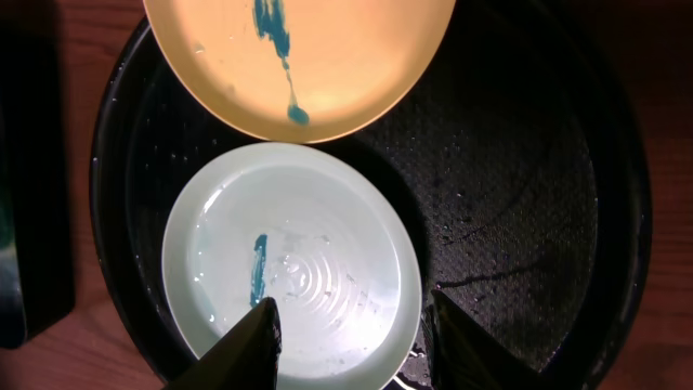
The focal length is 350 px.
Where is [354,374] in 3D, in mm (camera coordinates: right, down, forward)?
(8, 125, 242)

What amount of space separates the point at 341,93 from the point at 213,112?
8.7 centimetres

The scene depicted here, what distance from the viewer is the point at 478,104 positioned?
7.92 inches

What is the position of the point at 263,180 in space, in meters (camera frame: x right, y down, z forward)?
(-0.055, -0.009, 0.241)

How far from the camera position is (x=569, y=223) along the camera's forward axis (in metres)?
0.196

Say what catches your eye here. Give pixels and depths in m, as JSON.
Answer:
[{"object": "wooden table", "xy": [80, 65], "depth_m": 0.281}, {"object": "black tray", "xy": [520, 163], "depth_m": 0.199}, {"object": "white plate", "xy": [324, 270], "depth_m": 0.238}, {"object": "yellow plate", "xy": [347, 54], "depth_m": 0.208}]

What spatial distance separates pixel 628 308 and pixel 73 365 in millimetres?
448

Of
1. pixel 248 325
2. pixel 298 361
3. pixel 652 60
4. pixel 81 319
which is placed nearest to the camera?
pixel 248 325

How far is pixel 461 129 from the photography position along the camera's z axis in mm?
206

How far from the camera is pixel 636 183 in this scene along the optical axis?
0.183m

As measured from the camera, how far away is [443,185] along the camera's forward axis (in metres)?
0.213

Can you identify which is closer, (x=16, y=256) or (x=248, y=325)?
(x=248, y=325)

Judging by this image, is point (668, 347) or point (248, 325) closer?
point (248, 325)

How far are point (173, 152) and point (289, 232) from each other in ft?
0.358

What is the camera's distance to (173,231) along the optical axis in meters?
0.256

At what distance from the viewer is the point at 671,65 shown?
0.176 metres

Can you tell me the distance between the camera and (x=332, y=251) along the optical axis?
23.4 cm

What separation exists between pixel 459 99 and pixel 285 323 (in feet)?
0.622
